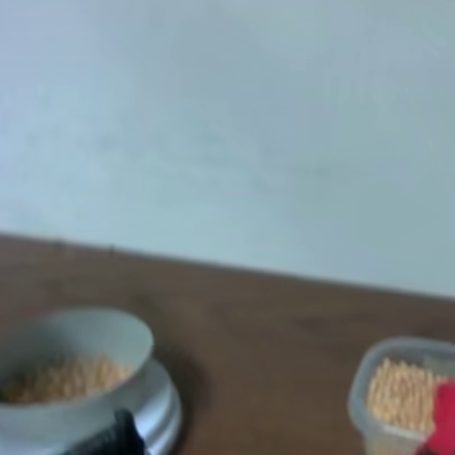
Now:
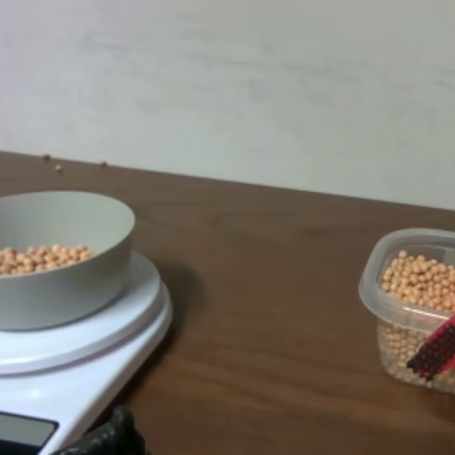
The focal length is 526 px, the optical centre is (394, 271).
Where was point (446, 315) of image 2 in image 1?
[422, 433]
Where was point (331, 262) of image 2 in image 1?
[324, 355]
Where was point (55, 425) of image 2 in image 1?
out of view
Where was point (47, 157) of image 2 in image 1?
[59, 242]
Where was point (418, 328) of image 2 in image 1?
[398, 445]
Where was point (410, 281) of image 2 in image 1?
[393, 390]
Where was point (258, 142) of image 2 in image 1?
[257, 234]
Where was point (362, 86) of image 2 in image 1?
[352, 188]
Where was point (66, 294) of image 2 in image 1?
[96, 417]
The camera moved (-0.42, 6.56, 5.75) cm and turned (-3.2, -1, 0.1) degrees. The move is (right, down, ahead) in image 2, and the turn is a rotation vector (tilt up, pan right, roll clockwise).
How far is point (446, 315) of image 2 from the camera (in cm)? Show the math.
Same point in image 1: (422, 433)
Lens distortion: small
Corrected for the turn = (422, 433) rotated by (3.2, 1, -0.1) degrees = (431, 401)
Parallax in y = 401 - 315 = 86 px
Pixels from centre = 401 - 271 = 130 px
Depth = (focal length * move down - pixels from centre * move ahead) / parallax = (526 * 6.56 - 130 * 5.75) / 86 = (3450.56 - 747.5) / 86 = 2703.06 / 86 = 31.4 cm
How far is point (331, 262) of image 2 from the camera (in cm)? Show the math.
Same point in image 1: (324, 355)
Lens distortion: small
Corrected for the turn = (324, 355) rotated by (3.2, 1, -0.1) degrees = (334, 325)
Parallax in y = 325 - 262 = 63 px
Pixels from centre = 325 - 271 = 54 px
Depth = (focal length * move down - pixels from centre * move ahead) / parallax = (526 * 6.56 - 54 * 5.75) / 63 = (3450.56 - 310.5) / 63 = 3140.06 / 63 = 49.8 cm
